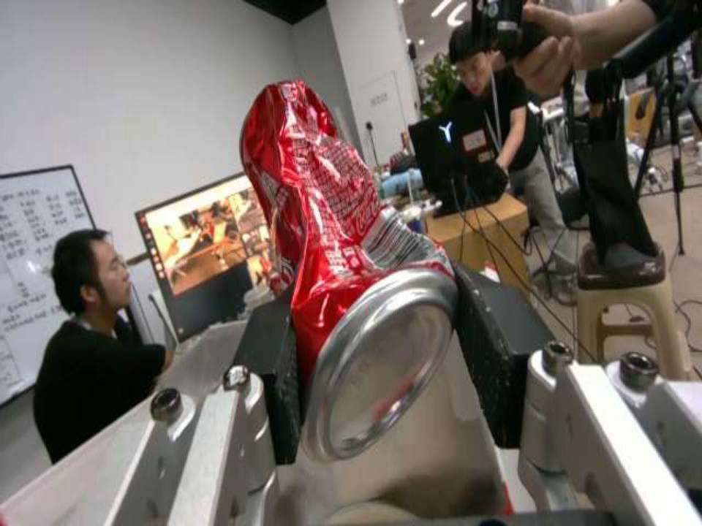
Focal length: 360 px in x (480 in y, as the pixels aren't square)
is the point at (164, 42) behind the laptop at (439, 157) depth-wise yes
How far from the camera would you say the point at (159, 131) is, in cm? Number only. 312.4
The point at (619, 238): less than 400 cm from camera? yes
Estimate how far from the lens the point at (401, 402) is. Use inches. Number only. 4.6
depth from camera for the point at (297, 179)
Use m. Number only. 0.117
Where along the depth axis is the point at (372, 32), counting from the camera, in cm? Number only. 559.3
